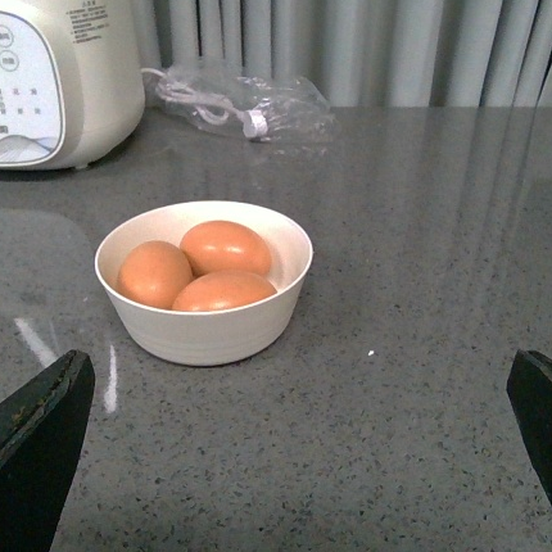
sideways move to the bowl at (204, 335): Left: 30 millimetres.
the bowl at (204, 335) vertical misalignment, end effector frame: Down: 87 millimetres.
